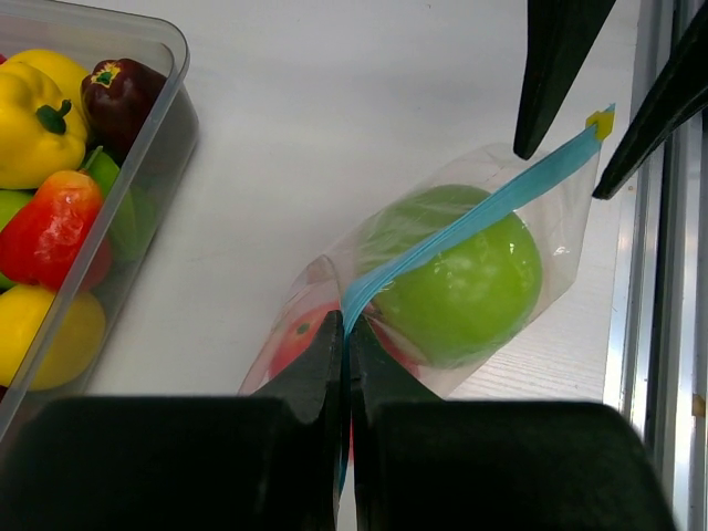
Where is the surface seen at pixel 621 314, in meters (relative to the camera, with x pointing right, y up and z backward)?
(0.190, -0.032, -0.305)

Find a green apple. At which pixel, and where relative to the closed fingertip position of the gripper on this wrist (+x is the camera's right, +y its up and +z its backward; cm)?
[462, 271], offset (4.2, 1.9, -1.1)

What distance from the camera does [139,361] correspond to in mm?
327

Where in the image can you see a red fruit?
(297, 336)

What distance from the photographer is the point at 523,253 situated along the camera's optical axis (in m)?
0.167

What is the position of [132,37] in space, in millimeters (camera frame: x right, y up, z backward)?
(-169, 176, -323)

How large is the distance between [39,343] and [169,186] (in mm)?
159

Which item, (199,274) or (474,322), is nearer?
(474,322)

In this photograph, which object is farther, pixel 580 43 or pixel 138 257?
pixel 138 257

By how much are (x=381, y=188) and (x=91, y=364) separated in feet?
0.849

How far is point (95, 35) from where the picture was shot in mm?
334

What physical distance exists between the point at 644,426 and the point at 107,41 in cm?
48.2

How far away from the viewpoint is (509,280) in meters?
0.163

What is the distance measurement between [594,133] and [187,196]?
31.0cm

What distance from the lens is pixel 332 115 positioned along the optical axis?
14.97 inches

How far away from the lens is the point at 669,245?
1.053 ft

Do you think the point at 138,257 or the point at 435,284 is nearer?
the point at 435,284

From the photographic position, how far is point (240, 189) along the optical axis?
366mm

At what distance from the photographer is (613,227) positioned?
324mm
